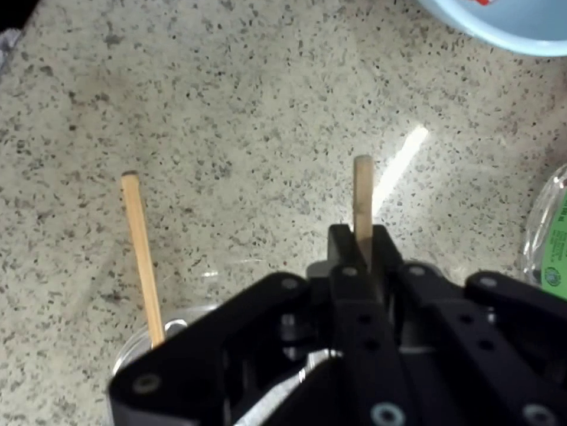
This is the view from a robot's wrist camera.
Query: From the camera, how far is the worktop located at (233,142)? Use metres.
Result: 0.27 metres
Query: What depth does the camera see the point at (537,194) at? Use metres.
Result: 0.31 metres
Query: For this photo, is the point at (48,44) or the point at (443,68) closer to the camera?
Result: the point at (48,44)
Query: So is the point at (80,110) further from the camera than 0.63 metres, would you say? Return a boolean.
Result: false
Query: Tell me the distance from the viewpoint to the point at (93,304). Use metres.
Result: 0.27 metres
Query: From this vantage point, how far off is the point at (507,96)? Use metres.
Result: 0.29 metres
